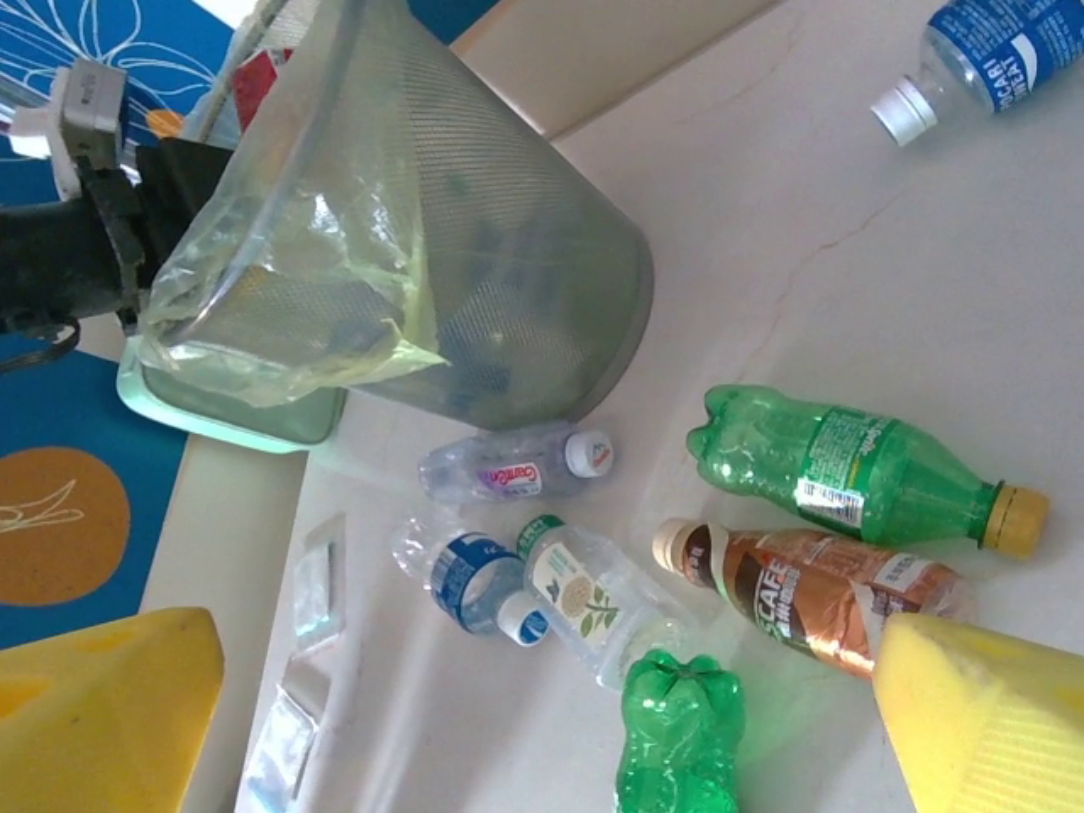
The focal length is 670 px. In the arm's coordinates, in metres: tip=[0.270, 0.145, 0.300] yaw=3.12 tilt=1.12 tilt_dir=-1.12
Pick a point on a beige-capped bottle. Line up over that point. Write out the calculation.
Beige-capped bottle: at (822, 591)
Where the gripper would land: (1009, 710)
Error right in the picture: about -0.048 m
Error up in the picture: about 0.047 m
Picture right, in the arm's axes = (cos(yaw), sin(yaw)) = (cos(3.12), sin(3.12)) = (-1.000, 0.022)
Picture up, in the arm's axes = (-sin(yaw), cos(yaw)) = (-0.022, -1.000)
Move = error right * picture right + error up * picture up = -0.048 * (-1.000, 0.022) + 0.047 * (-0.022, -1.000) = (0.047, -0.048) m
Target = tip + move = (0.270, 0.145) + (0.047, -0.048) = (0.317, 0.097) m
Distance to move = sqrt(0.047^2 + (-0.048)^2) = 0.067 m
Lined up before moving (within 0.02 m)? 0.067 >= 0.02, so no
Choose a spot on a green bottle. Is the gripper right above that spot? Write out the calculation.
Green bottle: at (864, 475)
Where the gripper would land: (1009, 710)
Error right in the picture: about -0.020 m
Error up in the picture: about 0.097 m
Picture right, in the arm's axes = (cos(yaw), sin(yaw)) = (cos(3.12), sin(3.12)) = (-1.000, 0.022)
Picture up, in the arm's axes = (-sin(yaw), cos(yaw)) = (-0.022, -1.000)
Move = error right * picture right + error up * picture up = -0.020 * (-1.000, 0.022) + 0.097 * (-0.022, -1.000) = (0.018, -0.097) m
Target = tip + move = (0.270, 0.145) + (0.018, -0.097) = (0.288, 0.048) m
Distance to move = sqrt(0.018^2 + (-0.097)^2) = 0.099 m
Lined up (within 0.02 m)? 0.099 >= 0.02, so no
